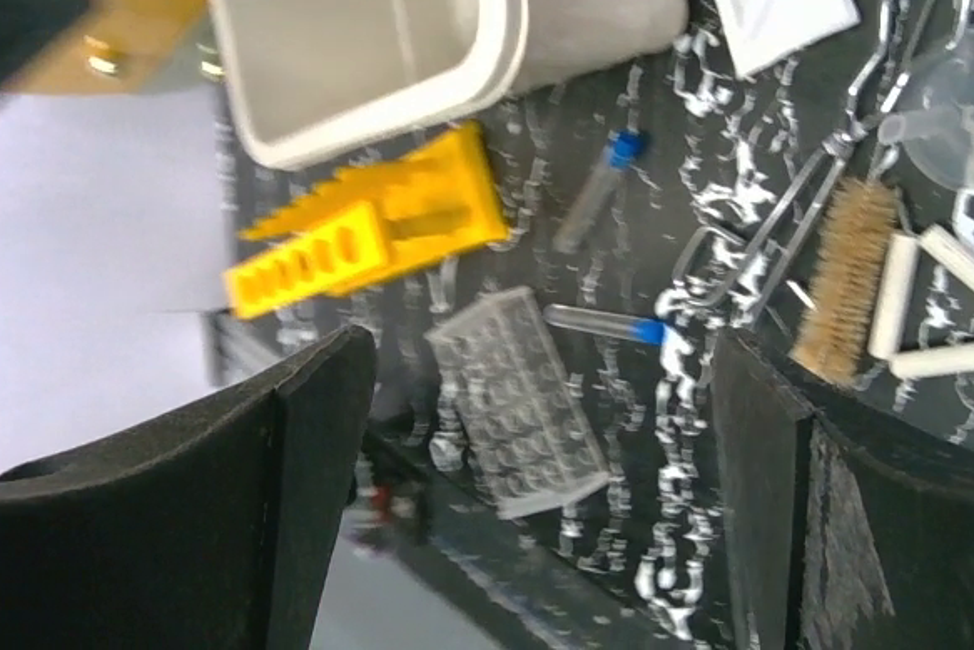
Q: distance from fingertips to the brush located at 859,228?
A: around 7.7 in
